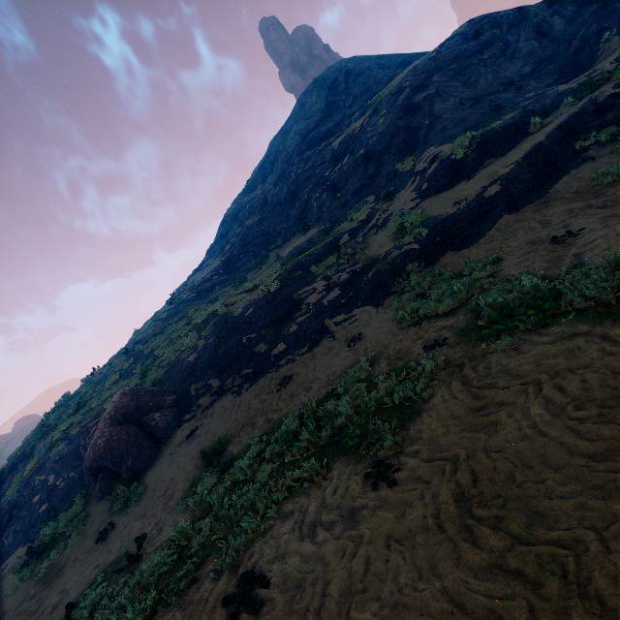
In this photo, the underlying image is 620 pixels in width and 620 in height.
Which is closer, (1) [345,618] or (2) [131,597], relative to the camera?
(1) [345,618]

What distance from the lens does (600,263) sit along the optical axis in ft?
15.4

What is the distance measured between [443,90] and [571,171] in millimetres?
12826

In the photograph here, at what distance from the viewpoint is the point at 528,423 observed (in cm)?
336

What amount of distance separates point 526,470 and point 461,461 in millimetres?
663

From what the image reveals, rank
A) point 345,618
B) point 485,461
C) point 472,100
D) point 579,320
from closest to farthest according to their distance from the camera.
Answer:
point 345,618 < point 485,461 < point 579,320 < point 472,100

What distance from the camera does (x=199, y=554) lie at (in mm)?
5262

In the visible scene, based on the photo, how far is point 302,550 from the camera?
371cm

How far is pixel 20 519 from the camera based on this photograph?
1362 centimetres

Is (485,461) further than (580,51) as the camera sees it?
No

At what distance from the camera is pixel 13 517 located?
14.1 meters

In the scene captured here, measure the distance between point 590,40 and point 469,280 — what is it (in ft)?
66.9

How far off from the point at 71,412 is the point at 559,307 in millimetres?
24588

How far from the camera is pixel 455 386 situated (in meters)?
4.73

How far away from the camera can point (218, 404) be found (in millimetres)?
11742

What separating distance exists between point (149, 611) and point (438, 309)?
7590 millimetres

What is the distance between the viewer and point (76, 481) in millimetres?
13336

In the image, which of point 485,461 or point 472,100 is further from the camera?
point 472,100

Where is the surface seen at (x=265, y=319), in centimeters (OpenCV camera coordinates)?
(-200, 42, 1405)

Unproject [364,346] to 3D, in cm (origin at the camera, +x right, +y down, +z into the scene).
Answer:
(160, 106, 905)

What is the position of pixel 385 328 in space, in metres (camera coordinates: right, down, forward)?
(2.20, 0.55, 9.08)

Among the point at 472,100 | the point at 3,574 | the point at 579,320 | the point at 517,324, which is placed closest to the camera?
the point at 579,320

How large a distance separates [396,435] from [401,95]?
22.6 meters
